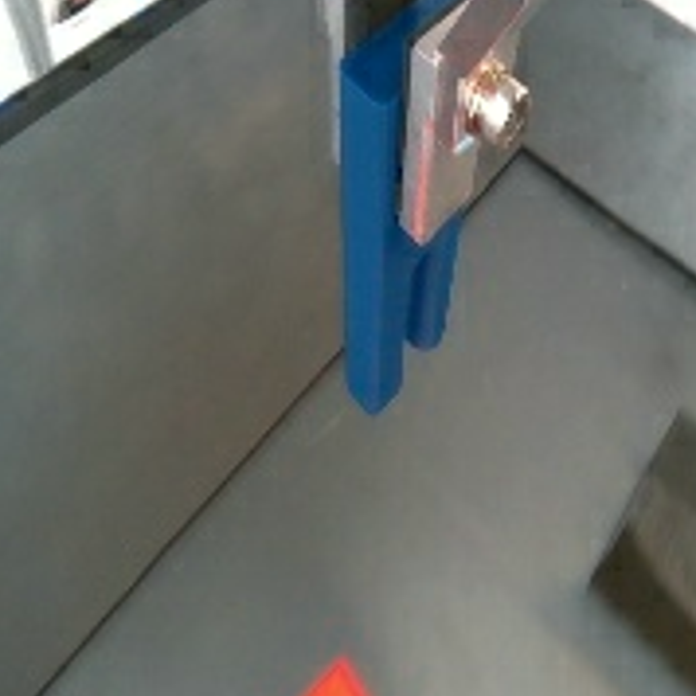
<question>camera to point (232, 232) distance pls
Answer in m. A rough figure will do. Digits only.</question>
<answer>0.42</answer>
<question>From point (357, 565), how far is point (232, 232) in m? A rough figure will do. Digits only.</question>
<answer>0.19</answer>
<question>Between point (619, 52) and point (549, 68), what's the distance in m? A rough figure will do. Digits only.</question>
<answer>0.06</answer>
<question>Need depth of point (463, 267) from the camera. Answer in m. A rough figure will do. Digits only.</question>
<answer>0.51</answer>
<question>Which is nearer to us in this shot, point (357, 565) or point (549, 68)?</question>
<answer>point (357, 565)</answer>
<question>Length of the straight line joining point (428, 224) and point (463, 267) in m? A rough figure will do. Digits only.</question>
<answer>0.38</answer>
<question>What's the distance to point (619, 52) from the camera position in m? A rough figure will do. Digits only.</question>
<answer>0.51</answer>
